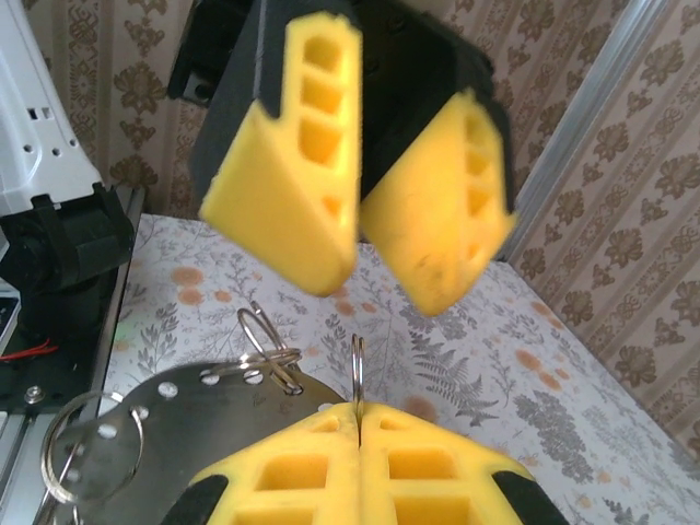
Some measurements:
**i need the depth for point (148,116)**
61.8 centimetres.

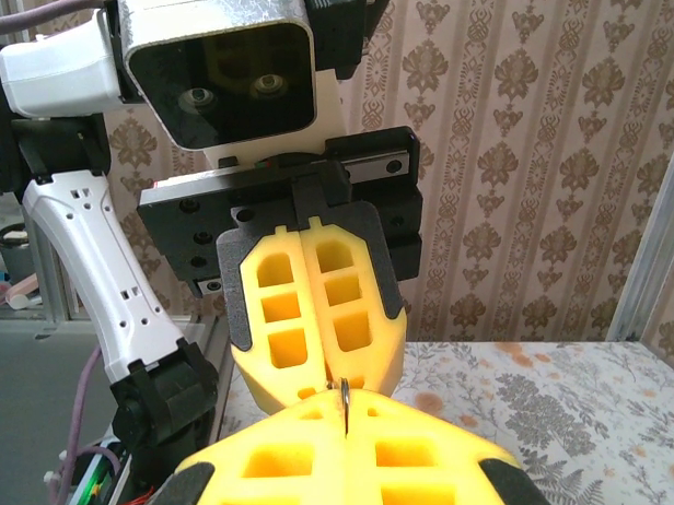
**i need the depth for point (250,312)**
12.3 centimetres.

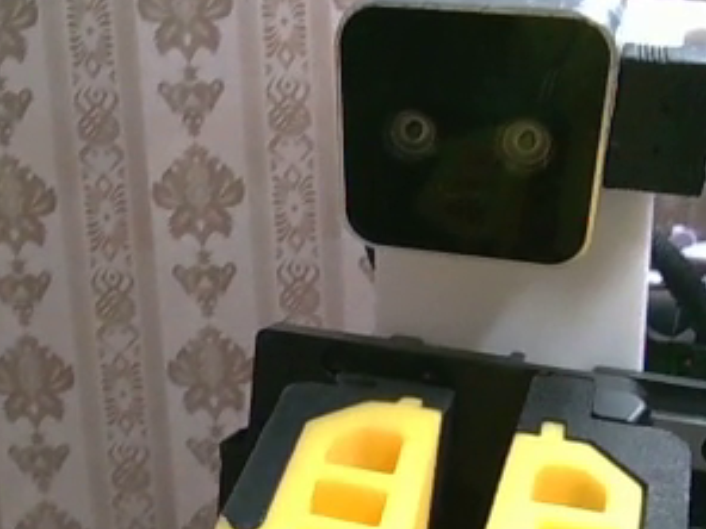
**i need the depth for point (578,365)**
17.3 centimetres.

